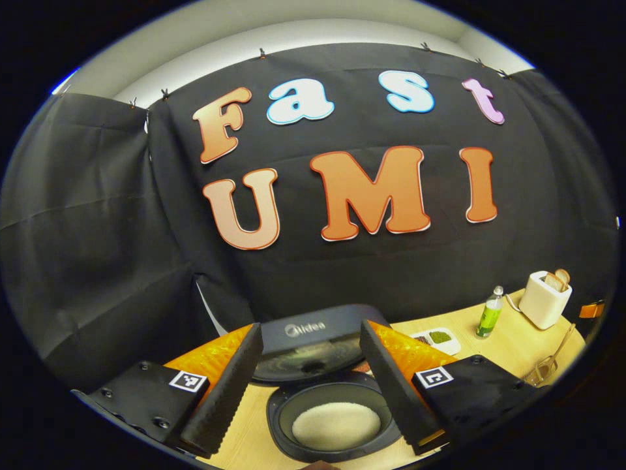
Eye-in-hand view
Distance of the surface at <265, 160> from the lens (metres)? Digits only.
0.642

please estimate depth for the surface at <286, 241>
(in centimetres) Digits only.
69.4

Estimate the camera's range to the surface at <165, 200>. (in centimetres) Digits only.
73.4

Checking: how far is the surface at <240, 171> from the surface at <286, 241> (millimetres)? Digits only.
322

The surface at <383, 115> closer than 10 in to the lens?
nope

